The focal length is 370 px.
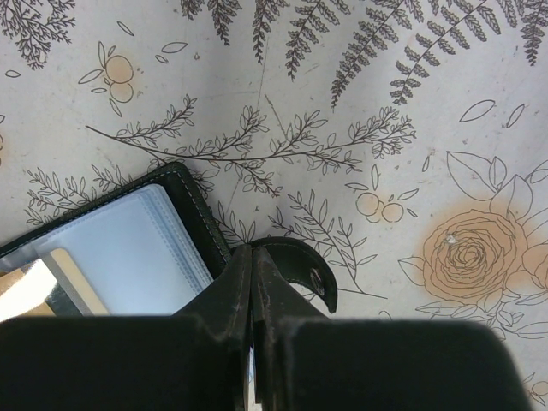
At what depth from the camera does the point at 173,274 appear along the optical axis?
0.487 feet

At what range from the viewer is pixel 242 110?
135mm

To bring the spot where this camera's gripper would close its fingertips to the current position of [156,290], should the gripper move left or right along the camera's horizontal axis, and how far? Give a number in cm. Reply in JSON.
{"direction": "left", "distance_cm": 4.0}

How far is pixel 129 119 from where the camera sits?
0.14m

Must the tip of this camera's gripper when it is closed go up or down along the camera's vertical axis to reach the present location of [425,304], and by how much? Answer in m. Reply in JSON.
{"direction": "down", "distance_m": 0.022}

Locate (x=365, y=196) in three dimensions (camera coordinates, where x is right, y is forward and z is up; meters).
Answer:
(0.035, 0.145, 0.003)

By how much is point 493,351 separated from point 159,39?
132 mm

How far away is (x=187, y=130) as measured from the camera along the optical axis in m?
0.14

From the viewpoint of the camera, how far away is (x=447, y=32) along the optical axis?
0.416 ft

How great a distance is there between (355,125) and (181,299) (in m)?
0.10

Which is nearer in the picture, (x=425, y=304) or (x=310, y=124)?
(x=310, y=124)

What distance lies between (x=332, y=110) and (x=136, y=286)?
10.5 cm

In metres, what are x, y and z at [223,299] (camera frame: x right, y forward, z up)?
(-0.012, 0.090, -0.023)

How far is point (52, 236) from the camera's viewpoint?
14.8 cm

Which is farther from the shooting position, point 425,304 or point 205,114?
point 425,304

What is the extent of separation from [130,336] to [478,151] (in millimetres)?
142

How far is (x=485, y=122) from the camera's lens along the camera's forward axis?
136 mm

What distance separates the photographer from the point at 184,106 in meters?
0.14

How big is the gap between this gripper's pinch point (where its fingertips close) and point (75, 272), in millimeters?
74

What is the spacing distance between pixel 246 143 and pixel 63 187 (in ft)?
0.25

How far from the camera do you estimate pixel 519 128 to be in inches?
5.37

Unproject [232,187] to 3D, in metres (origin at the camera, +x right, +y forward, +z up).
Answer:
(-0.016, 0.144, 0.007)

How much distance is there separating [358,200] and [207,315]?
8.6 centimetres

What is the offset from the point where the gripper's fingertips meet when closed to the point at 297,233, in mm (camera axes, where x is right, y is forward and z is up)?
(18, 1, 9)
